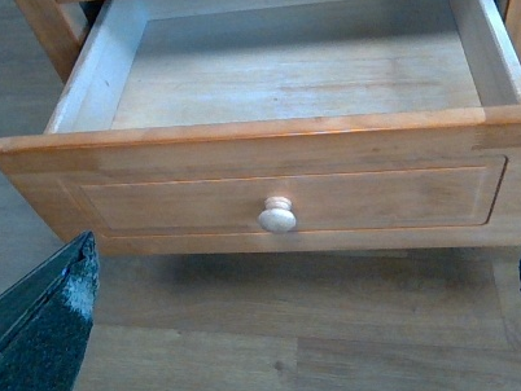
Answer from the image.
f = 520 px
Am I right that the knob located at (277, 219) is wider than 0.04 m?
Options: No | Yes
No
Please report the distance between the lens and the drawer located at (296, 162).
Options: 0.172 m | 0.318 m
0.318 m
Judging from the image, how far is the drawer located at (296, 162) from the knob located at (277, 219)?
Options: 0.045 m | 0.084 m | 0.024 m
0.045 m
